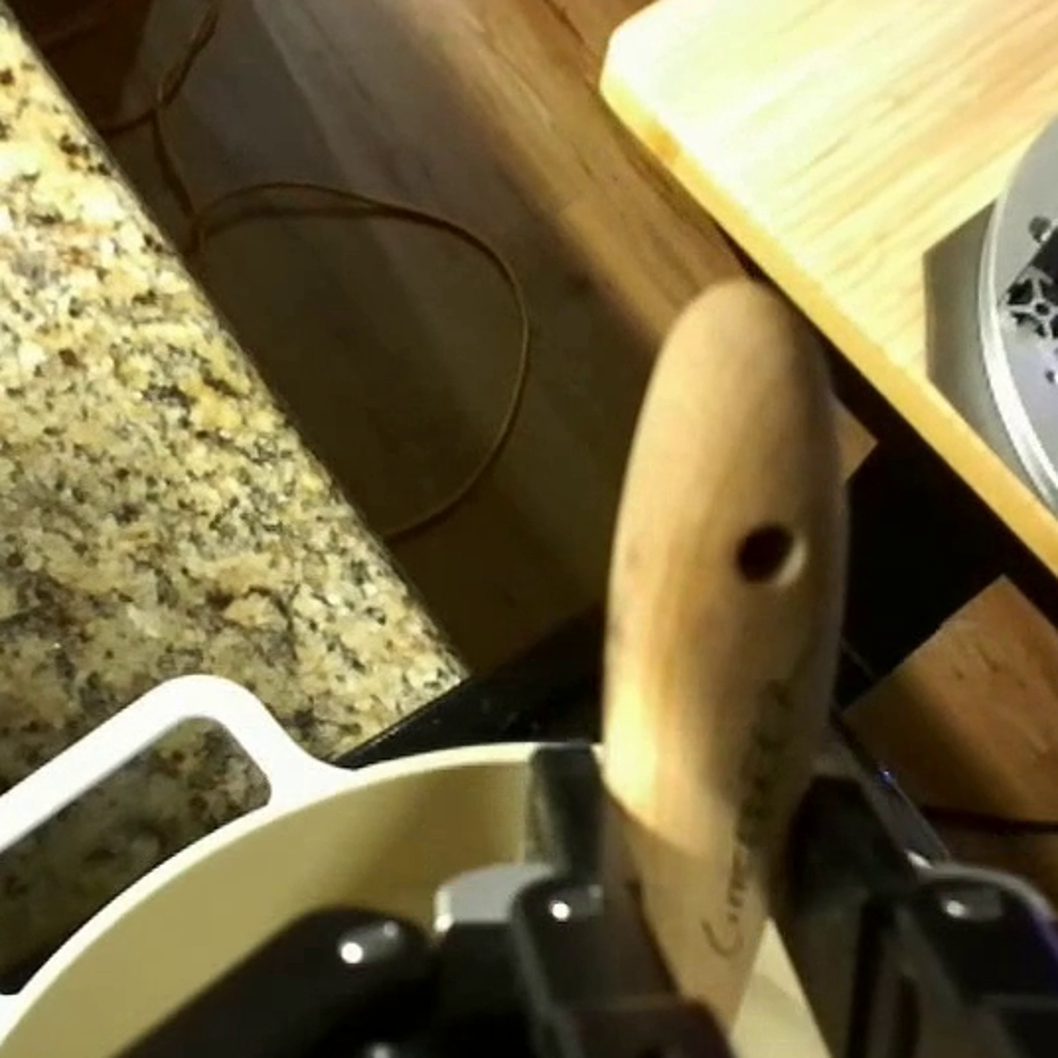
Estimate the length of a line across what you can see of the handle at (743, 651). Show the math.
Actual size: about 2.3 cm
Endpoints: (606, 636), (834, 662)
Size in pixels = sqrt((834 - 606)^2 + (662 - 636)^2) = 229 px
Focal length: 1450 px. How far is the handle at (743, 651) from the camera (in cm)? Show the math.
Distance from the camera = focal length * actual size / size in pixels = 1450 * 2.3 / 229 = 14.6 cm
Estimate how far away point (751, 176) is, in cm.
49.8
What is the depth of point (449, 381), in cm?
147.0
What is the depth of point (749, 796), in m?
0.15
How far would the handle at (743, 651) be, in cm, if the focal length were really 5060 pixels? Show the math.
Distance from the camera = focal length * actual size / size in pixels = 5060 * 2.3 / 229 = 50.8 cm
